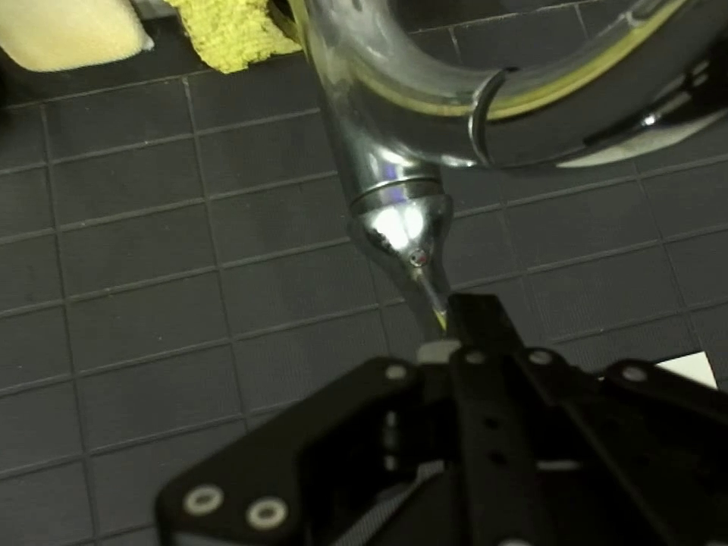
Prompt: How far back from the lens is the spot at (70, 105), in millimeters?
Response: The camera is separated from the spot at (70, 105) by 384 millimeters.

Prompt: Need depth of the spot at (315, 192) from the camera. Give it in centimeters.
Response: From the viewpoint of this photo, the spot at (315, 192) is 38 centimeters away.

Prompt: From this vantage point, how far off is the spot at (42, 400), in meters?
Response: The spot at (42, 400) sits 0.34 meters from the camera.

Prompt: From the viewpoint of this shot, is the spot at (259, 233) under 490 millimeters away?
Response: yes

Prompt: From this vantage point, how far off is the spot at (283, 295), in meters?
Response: The camera sees the spot at (283, 295) at a depth of 0.36 meters.

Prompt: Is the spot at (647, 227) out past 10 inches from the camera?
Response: yes

